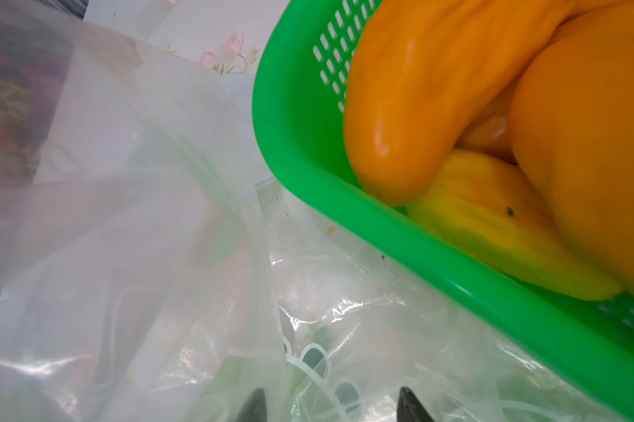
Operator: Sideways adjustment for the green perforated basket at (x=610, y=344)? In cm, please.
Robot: right: 8.7
